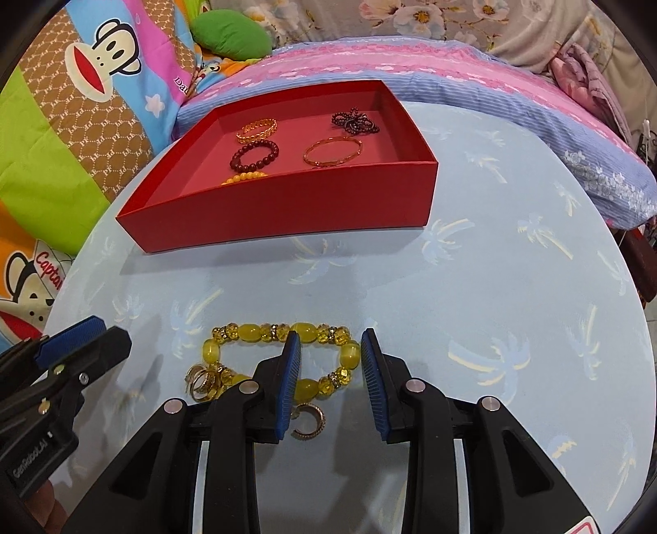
Query: How far is the spot at (459, 385) from the spot at (191, 423)? (Unit: millimeters)
Result: Looks like 116 millimetres.
Query: Quick one: the spot at (191, 423) or the spot at (459, 385), which is farther out from the camera?
Result: The spot at (459, 385) is more distant.
Query: So how far is the spot at (370, 319) from the spot at (382, 478)? (Unit: millimeters)
Result: 82 millimetres or so.
Query: Let me know how far beyond the spot at (382, 478) the spot at (370, 319) sits along the viewing direction. (Unit: millimeters)
Result: 46 millimetres.
